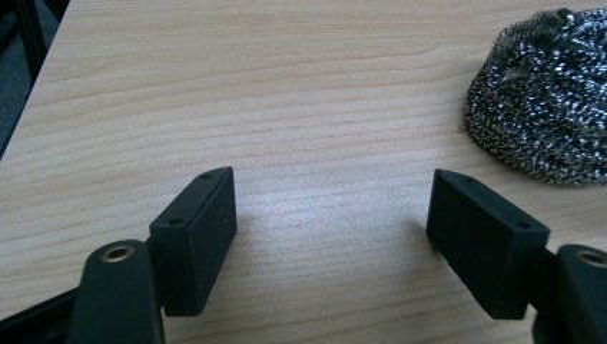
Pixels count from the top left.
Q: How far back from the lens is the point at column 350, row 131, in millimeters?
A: 127 mm.
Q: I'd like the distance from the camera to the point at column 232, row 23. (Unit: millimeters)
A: 161 mm.
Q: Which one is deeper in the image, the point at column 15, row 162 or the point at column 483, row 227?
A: The point at column 15, row 162.
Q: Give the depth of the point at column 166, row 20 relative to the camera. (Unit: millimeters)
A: 162 mm.
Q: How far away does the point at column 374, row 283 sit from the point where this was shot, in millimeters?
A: 98 mm.
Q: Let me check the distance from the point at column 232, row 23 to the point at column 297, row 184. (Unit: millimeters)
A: 100 mm.
